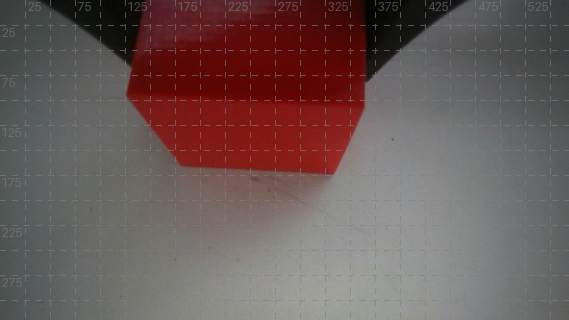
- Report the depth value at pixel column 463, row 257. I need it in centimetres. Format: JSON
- {"value_cm": 11.7}
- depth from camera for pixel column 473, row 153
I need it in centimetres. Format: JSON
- {"value_cm": 12.6}
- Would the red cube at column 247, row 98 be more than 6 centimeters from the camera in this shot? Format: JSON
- {"value": true}
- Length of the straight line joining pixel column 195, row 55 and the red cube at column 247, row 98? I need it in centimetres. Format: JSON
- {"value_cm": 1.5}
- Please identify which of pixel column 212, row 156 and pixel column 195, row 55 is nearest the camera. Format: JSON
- {"value": "pixel column 195, row 55"}
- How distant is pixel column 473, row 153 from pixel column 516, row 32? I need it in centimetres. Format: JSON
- {"value_cm": 4.7}
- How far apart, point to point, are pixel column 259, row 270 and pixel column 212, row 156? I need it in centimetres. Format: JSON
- {"value_cm": 3.6}
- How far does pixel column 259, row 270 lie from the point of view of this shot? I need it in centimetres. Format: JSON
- {"value_cm": 11.7}
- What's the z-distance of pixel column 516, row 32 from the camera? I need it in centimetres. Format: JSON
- {"value_cm": 13.7}
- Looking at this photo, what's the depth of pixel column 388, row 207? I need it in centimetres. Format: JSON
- {"value_cm": 12.1}
